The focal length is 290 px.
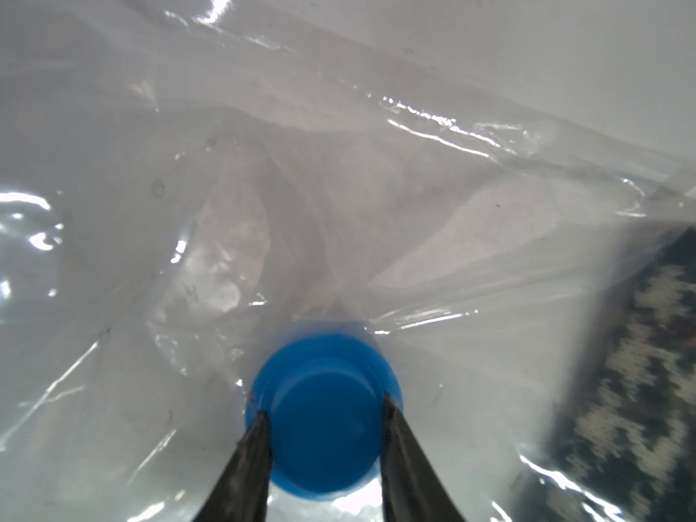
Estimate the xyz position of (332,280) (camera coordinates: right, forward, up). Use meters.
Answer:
(-0.006, 0.105, -0.006)

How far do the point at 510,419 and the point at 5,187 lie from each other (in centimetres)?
19.1

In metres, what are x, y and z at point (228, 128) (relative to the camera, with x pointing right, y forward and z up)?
(-0.042, 0.097, 0.043)

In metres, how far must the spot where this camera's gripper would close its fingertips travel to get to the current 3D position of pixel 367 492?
0.036

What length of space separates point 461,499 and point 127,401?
0.125 metres

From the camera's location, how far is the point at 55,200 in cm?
8.6

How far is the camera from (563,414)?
12.5 centimetres

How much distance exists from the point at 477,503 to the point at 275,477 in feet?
0.266

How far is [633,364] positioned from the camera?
11.6cm

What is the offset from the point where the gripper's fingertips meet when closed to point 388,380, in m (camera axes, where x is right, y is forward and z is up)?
(0.022, 0.009, 0.010)

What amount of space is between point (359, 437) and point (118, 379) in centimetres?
7.9

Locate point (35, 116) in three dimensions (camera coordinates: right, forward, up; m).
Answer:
(-0.100, 0.084, 0.043)

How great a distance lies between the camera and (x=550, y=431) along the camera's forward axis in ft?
0.407

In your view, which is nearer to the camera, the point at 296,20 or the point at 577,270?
the point at 296,20

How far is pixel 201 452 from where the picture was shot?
0.316 ft

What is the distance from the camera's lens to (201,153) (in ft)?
0.312

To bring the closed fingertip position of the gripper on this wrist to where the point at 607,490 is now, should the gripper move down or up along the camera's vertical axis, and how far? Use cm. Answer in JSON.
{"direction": "down", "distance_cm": 2.6}

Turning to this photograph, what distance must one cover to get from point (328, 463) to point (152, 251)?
0.083 metres

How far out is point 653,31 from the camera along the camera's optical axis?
0.442 ft

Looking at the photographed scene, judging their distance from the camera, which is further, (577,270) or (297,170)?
(577,270)

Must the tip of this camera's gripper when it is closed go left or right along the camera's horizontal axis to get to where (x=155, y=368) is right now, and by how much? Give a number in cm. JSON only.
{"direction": "left", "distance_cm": 5.6}

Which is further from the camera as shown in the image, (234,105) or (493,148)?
(493,148)

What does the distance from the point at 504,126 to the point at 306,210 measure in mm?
83

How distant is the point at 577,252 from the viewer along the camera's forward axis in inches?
4.90

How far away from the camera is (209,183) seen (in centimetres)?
9.6
